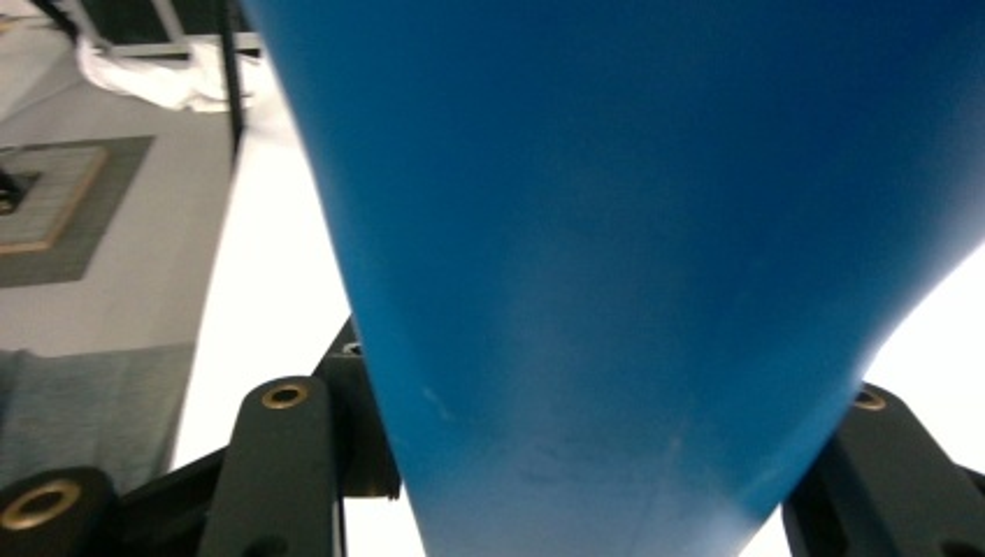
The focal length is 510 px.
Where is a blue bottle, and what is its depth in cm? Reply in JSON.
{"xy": [628, 254], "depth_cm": 4.0}
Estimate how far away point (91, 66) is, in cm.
158.1
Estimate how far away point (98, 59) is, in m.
1.573
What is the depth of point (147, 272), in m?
1.137
